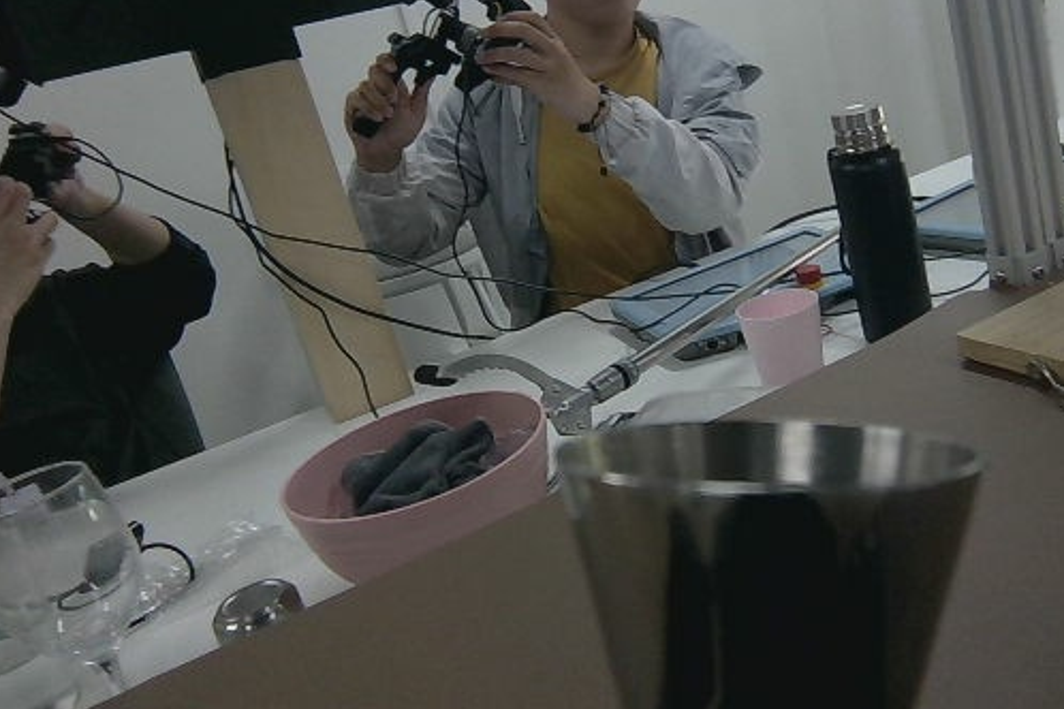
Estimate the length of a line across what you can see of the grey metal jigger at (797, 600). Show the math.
True span ≈ 7.6 cm
Endpoints: (595, 600), (941, 600)
Span in pixels = 941 - 595 = 346 px
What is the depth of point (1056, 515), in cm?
45.3
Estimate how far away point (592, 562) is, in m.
0.223
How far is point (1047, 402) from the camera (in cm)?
55.8
